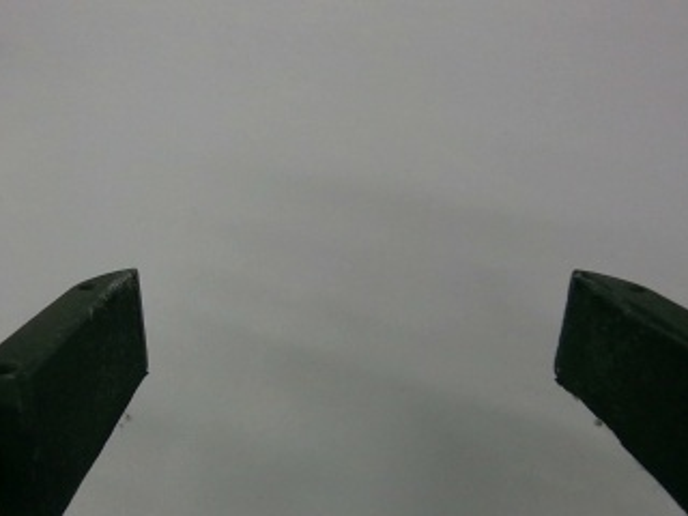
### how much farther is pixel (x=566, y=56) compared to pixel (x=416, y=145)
~1.6 in

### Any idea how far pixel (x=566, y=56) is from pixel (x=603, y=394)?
~7.7 in

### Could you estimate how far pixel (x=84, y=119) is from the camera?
~7.4 in

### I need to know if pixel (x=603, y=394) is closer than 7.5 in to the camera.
yes

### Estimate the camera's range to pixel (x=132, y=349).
~3.3 in

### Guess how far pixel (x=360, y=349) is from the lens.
~5.4 in

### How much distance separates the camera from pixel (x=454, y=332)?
~5.6 in

